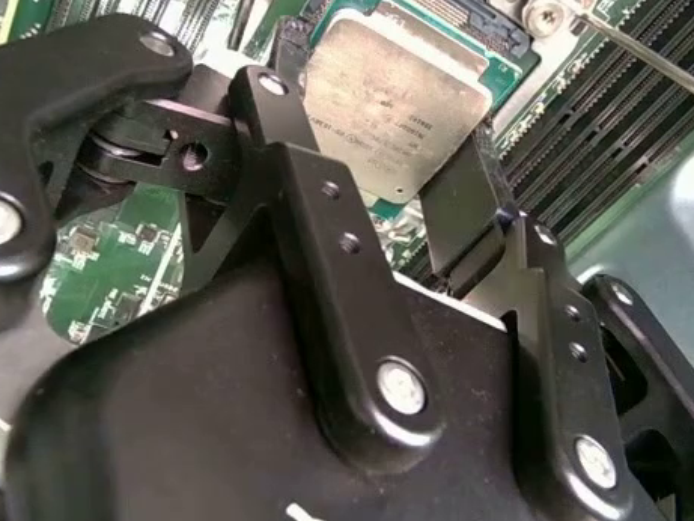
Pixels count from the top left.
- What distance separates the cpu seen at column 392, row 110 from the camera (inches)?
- Somewhere near 5.7 inches.
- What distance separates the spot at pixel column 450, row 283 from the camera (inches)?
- Somewhere near 5.5 inches.
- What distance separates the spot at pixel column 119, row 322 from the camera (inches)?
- Somewhere near 8.3 inches.
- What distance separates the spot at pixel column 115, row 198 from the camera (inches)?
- Somewhere near 4.1 inches.
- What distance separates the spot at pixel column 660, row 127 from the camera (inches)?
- Somewhere near 6.6 inches.
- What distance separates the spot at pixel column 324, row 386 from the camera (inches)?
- Somewhere near 2.7 inches.
